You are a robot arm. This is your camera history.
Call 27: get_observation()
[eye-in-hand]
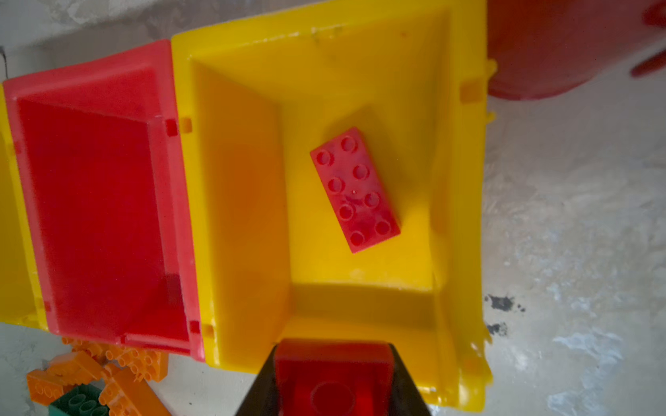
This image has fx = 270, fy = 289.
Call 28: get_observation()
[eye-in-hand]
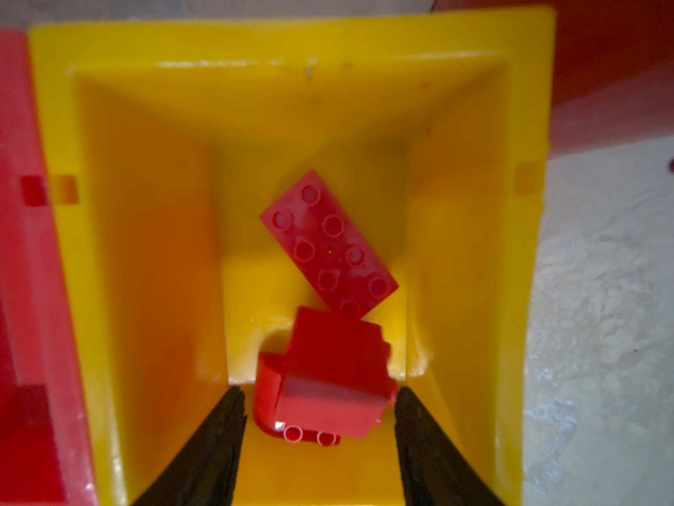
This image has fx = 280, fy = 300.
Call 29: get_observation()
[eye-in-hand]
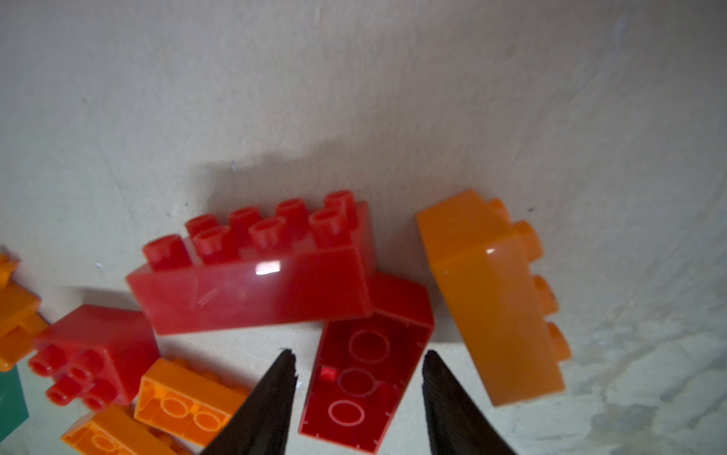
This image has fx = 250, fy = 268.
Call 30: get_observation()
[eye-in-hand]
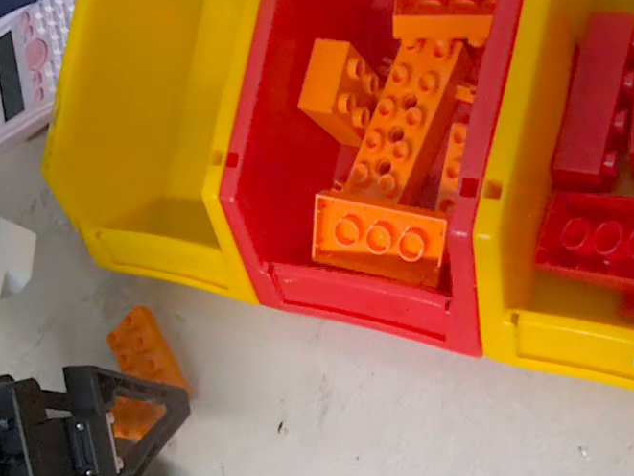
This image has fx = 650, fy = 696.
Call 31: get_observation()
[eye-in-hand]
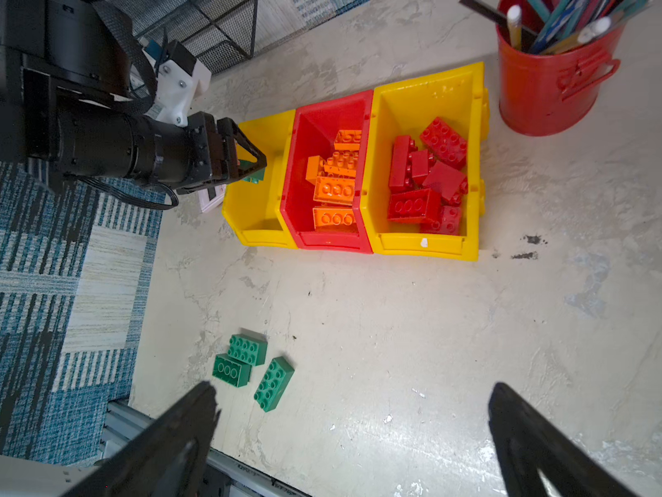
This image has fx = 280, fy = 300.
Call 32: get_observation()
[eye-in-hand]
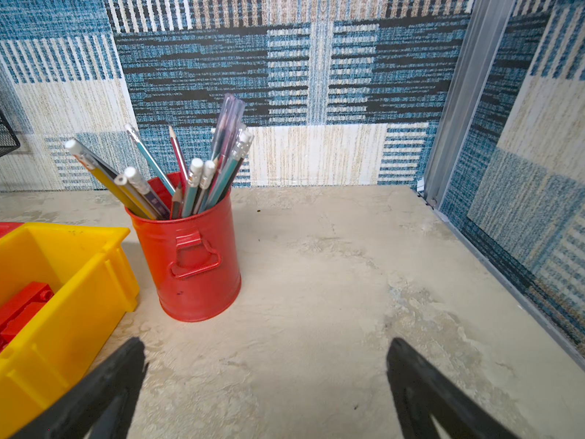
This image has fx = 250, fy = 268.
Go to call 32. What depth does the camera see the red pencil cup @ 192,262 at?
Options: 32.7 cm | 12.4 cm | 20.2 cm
20.2 cm
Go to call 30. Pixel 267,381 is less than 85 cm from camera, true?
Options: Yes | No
Yes
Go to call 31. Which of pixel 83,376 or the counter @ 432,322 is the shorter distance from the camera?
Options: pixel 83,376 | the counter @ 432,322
the counter @ 432,322
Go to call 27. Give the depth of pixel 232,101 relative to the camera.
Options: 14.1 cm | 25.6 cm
14.1 cm
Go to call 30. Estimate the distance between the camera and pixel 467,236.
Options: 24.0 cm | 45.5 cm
24.0 cm
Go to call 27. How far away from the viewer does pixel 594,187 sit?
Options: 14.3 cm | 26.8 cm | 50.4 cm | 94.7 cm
14.3 cm
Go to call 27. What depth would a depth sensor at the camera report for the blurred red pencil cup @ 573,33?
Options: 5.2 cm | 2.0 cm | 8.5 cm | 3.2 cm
8.5 cm
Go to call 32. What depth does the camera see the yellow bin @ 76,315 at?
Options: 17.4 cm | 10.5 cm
17.4 cm
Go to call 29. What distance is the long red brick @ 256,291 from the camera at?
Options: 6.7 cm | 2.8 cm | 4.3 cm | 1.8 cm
6.7 cm
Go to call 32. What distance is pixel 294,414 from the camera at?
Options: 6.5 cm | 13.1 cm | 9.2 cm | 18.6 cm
18.6 cm
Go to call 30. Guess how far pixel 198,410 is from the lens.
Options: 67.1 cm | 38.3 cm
38.3 cm
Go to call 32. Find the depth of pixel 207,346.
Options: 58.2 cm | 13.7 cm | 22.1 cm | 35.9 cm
22.1 cm
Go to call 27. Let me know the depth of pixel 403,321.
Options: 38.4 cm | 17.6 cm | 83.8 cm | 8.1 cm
17.6 cm
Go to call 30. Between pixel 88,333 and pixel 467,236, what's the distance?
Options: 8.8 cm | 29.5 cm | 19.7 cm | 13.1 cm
29.5 cm
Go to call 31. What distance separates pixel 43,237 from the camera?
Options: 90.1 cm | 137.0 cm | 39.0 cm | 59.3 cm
59.3 cm
